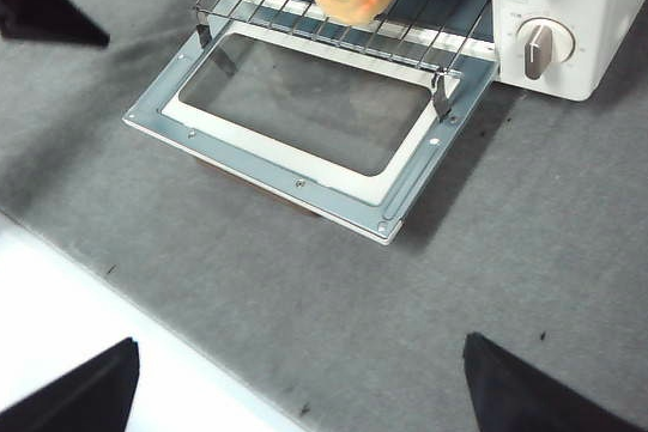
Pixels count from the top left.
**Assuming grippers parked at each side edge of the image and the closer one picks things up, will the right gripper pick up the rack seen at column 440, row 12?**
Yes

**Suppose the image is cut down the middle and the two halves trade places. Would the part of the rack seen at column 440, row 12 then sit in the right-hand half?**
No

